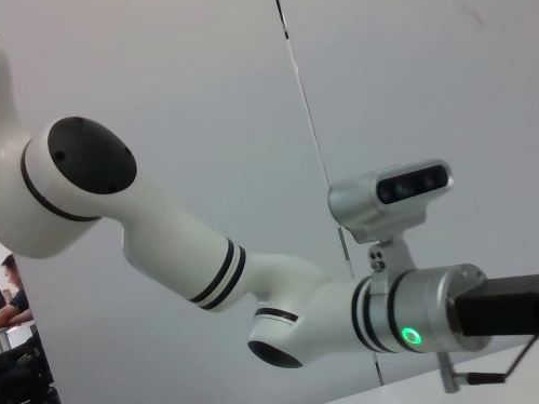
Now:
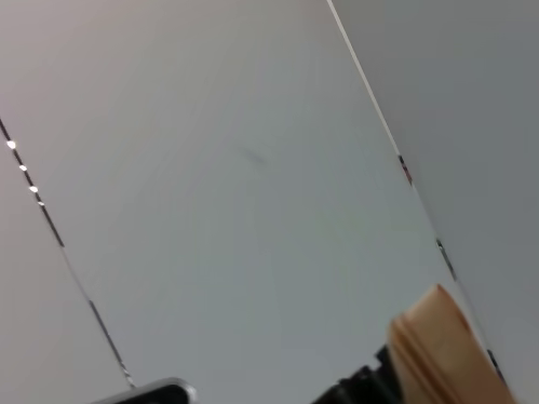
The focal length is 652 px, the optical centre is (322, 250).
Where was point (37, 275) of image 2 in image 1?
[274, 92]
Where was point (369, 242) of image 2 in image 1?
out of view
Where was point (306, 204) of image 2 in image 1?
[513, 71]
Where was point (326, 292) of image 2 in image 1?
[515, 156]
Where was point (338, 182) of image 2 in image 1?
out of view
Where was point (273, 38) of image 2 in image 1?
out of view
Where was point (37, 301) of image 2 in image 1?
[271, 114]
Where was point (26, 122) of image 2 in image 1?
out of view
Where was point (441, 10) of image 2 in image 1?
out of view
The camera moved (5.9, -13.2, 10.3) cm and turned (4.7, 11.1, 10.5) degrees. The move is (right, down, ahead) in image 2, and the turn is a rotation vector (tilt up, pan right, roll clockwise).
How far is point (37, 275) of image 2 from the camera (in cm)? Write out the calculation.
In image 1: (274, 92)
Lens distortion: small
With the camera's turn undone = (274, 92) rotated by (-4.7, -11.1, -10.5) degrees = (122, 166)
Shift in y = 166 - 275 = -109 px
Pixels from centre = 166 - 250 = -84 px
Depth = (focal length * move down - pixels from centre * move ahead) / shift = (652 * (-13.2) - (-84) * 10.3) / (-109) = (-8606.4 - (-865.2)) / (-109) = -7741.2 / (-109) = 71.0 cm
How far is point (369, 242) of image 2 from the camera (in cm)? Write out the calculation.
In image 1: out of view, so can't triangulate
Estimated depth ≈ 83.3 cm
